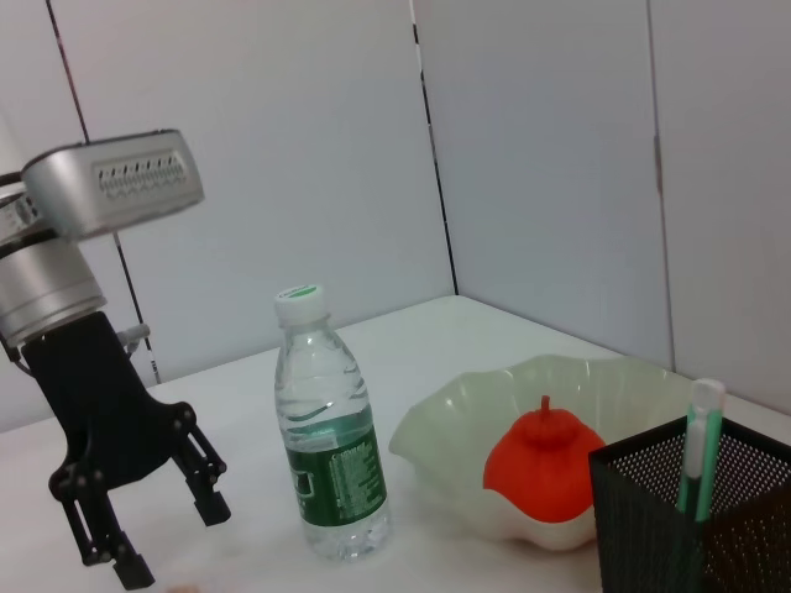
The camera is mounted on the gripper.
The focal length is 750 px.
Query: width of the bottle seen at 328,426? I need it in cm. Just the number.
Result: 5.7
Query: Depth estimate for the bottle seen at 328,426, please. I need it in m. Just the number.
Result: 0.463
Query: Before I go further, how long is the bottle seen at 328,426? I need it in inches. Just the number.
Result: 7.1
